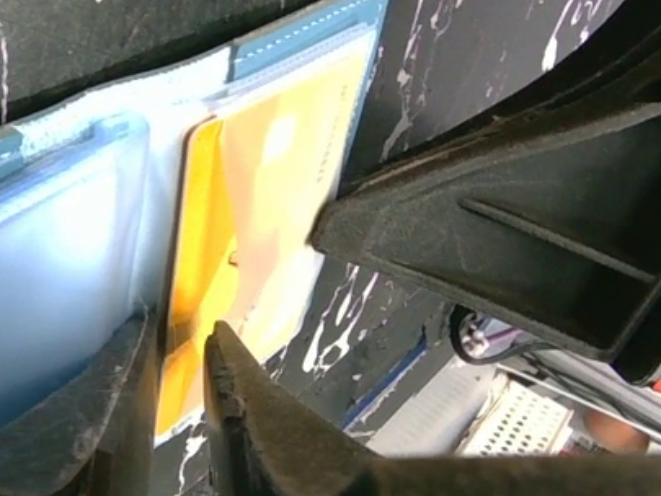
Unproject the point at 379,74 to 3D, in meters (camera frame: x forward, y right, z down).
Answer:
(0.185, 0.012, -0.044)

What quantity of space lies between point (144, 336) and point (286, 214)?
0.160 feet

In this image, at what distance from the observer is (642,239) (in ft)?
0.616

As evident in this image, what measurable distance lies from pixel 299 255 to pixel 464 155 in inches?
1.81

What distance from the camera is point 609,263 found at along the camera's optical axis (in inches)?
7.29

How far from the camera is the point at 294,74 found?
139mm

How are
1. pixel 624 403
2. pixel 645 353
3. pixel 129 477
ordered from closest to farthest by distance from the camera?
pixel 129 477 < pixel 645 353 < pixel 624 403

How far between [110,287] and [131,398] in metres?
0.025

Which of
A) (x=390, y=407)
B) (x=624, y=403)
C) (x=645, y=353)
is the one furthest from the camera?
(x=624, y=403)

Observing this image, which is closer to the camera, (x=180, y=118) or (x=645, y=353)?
(x=180, y=118)

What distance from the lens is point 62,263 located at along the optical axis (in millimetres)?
107

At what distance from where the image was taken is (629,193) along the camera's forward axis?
187 millimetres

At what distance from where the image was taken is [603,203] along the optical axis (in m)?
0.187

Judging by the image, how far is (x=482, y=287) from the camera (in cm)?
19.2

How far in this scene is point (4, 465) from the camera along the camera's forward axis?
2.67 inches

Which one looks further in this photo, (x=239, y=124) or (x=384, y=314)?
(x=384, y=314)

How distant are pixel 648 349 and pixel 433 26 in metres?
0.098

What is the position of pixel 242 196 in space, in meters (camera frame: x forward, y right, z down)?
(0.142, -0.018, -0.010)

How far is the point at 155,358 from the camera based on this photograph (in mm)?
142

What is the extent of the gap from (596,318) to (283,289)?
79 mm

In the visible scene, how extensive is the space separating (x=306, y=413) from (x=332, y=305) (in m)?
0.155

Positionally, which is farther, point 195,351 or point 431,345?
point 431,345

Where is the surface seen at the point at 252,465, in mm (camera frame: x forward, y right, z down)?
(73, -8, 22)
